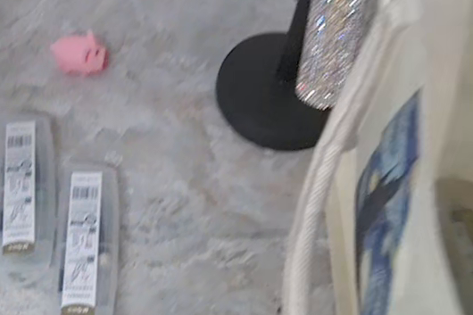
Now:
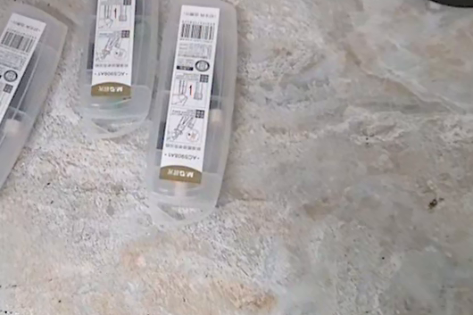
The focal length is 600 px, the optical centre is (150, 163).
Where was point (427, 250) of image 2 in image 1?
out of view
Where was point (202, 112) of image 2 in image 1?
[92, 258]
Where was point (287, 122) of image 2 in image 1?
[163, 257]
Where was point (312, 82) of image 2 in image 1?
[180, 222]
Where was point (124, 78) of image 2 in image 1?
[29, 236]
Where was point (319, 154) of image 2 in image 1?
[190, 280]
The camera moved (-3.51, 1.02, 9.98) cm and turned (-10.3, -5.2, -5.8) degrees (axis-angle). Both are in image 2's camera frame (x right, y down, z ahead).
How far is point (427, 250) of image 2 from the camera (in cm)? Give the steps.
In image 1: out of view, so can't triangulate
Depth by eye ≈ 34.3 cm
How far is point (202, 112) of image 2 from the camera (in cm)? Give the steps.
In image 1: (92, 258)
Lens distortion: small, but non-square pixels can throw off triangulation
Depth by eye ≈ 36.8 cm
